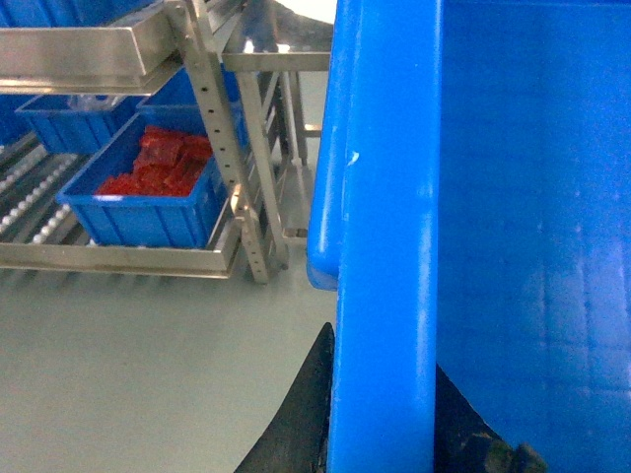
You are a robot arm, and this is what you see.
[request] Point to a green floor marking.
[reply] I can't find the green floor marking in this picture.
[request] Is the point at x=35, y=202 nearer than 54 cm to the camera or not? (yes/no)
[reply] No
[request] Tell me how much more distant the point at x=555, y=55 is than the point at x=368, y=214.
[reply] Something like 18.2 cm.
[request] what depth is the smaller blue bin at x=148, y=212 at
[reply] About 96.3 cm from the camera.
